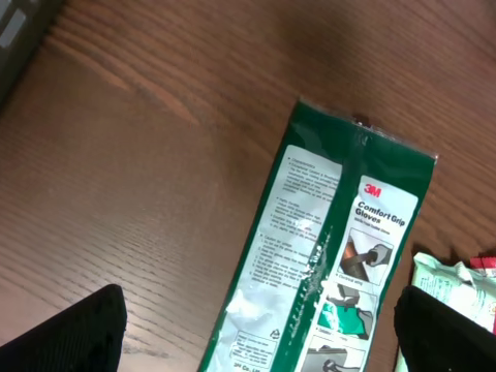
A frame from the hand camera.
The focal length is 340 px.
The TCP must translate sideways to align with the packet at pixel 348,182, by 7.8cm right.
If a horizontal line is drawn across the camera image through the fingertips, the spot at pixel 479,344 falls below it.
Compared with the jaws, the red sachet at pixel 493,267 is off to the right.
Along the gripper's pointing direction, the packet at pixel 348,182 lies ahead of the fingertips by 19.1cm.
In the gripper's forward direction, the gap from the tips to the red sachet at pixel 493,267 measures 17.4cm.
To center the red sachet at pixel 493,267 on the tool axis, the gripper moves 21.9cm right and 13.1cm down.
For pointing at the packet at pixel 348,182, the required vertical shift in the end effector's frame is down.
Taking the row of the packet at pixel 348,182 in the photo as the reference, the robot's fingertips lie below it.
